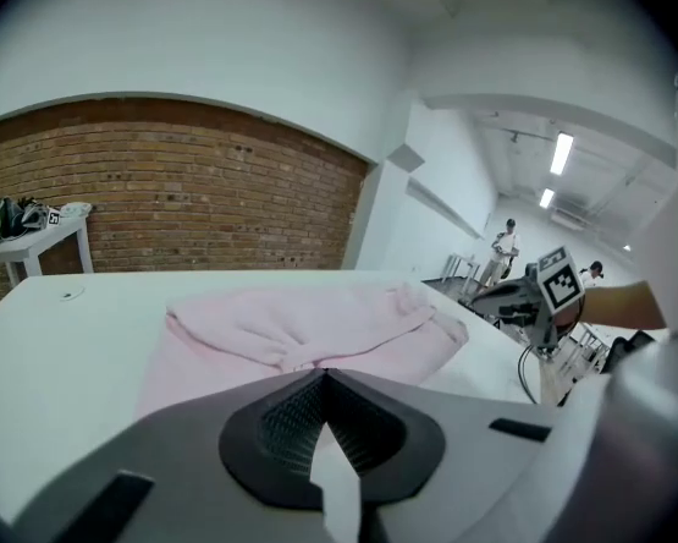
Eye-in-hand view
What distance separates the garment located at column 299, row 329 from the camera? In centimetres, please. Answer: 25.0
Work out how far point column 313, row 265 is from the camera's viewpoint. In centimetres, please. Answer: 172.0
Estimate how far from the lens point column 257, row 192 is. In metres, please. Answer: 1.147
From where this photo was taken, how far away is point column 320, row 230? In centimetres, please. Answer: 160.7
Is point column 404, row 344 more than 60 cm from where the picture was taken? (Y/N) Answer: N
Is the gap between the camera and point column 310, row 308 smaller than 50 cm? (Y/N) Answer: Y
